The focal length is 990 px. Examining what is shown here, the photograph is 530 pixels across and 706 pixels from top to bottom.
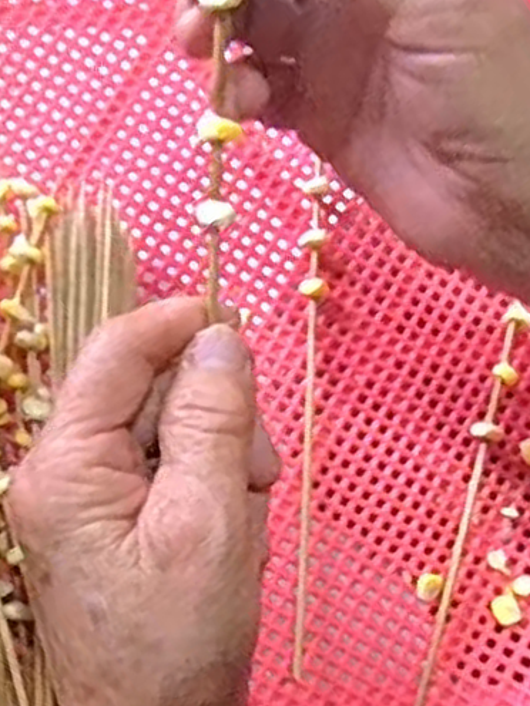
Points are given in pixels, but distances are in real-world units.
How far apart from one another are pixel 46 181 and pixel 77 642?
196mm

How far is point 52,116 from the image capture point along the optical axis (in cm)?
37.0

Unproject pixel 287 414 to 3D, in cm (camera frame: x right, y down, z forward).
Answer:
(0.8, 2.3, 35.7)

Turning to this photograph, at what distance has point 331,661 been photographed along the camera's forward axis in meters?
0.344

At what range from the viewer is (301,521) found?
0.345 meters

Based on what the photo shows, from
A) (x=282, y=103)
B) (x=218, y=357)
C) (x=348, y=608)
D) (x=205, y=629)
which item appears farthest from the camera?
(x=348, y=608)

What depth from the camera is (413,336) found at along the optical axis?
0.369 meters

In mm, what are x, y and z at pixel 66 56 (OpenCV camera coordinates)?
(-74, -110, 376)

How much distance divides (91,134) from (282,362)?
110mm

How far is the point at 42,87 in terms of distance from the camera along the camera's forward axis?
37.2cm

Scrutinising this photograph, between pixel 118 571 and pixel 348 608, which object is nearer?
pixel 118 571

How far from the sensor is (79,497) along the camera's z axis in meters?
0.221

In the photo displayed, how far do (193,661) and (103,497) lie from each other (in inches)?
1.63

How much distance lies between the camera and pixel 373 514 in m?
0.356

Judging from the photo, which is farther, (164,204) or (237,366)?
(164,204)

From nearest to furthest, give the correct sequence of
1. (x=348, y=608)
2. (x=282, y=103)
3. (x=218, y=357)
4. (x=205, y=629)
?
1. (x=205, y=629)
2. (x=218, y=357)
3. (x=282, y=103)
4. (x=348, y=608)

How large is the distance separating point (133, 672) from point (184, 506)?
3.8cm

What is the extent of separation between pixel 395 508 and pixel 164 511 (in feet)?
0.512

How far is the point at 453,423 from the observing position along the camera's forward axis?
36.6 centimetres

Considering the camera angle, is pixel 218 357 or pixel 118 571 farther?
pixel 218 357

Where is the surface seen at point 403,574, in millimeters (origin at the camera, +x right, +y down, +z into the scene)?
(50, 80, 354)

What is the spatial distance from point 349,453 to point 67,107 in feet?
0.538

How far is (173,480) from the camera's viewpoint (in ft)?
0.740
